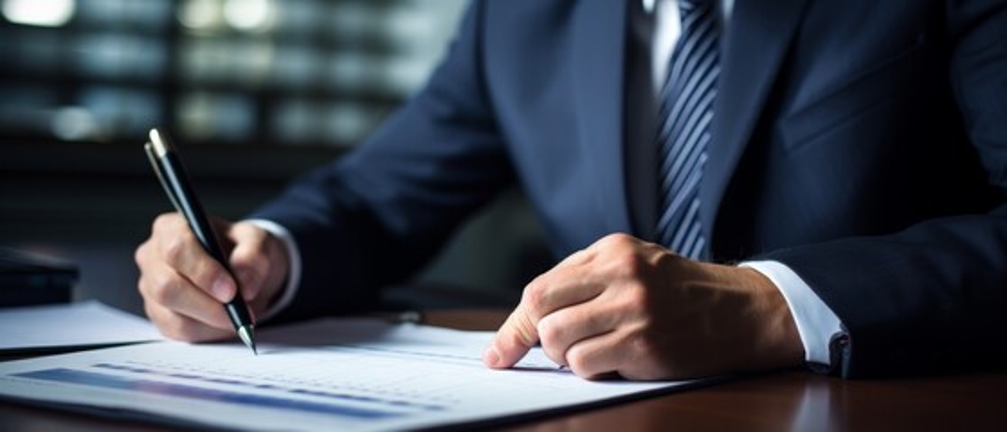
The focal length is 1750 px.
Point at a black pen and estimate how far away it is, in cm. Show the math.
Pixel: (197, 222)
Edge pixels: (152, 130), (258, 353)
Apparent size = sqrt((258 - 152)**2 + (353 - 130)**2) = 247 px
Real size ~ 13.3 cm
Distance from the camera = focal length * real size / apparent size = 1750 * 13.3 / 247 = 94.2 cm
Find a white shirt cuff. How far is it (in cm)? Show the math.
Pixel: (804, 310)
Edge pixels: (770, 261), (829, 364)
Apparent size = sqrt((829 - 770)**2 + (364 - 261)**2) = 119 px
Real size ~ 5.8 cm
Distance from the camera = focal length * real size / apparent size = 1750 * 5.8 / 119 = 85.3 cm
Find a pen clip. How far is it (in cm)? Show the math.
Pixel: (163, 179)
Edge pixels: (146, 144), (181, 211)
Apparent size = sqrt((181 - 146)**2 + (211 - 144)**2) = 76 px
Real size ~ 4.1 cm
Distance from the camera = focal length * real size / apparent size = 1750 * 4.1 / 76 = 94.4 cm
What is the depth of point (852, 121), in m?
1.050
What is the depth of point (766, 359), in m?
0.853
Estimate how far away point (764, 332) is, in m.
0.852
